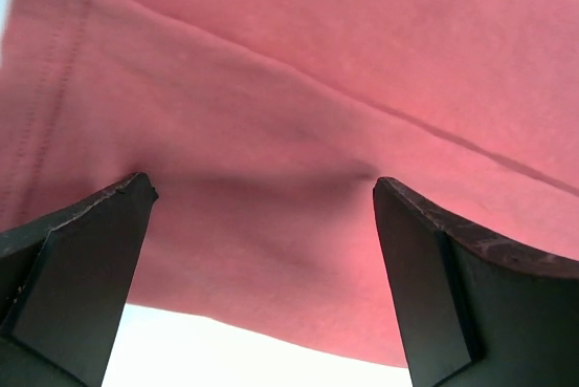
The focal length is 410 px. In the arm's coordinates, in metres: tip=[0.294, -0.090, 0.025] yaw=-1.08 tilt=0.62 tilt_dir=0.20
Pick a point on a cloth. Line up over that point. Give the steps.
Cloth: at (267, 46)
Where the gripper would land: (256, 177)
Error right in the image ≈ 0.004 m
Error up in the image ≈ 0.049 m
Image right, in the arm's axes = (cos(yaw), sin(yaw)) = (cos(-1.08), sin(-1.08)) = (0.471, -0.882)
Image up, in the arm's axes = (-sin(yaw), cos(yaw)) = (0.882, 0.471)
Move = error right × image right + error up × image up = 0.004 × (0.471, -0.882) + 0.049 × (0.882, 0.471) = (0.045, 0.020) m
Goal = tip + move = (0.294, -0.090) + (0.045, 0.020) = (0.339, -0.070) m
Length of the move = √(0.045² + 0.020²) = 0.049 m
Lined up before the move (within 0.02 m)? 0.049 ≥ 0.02, so no
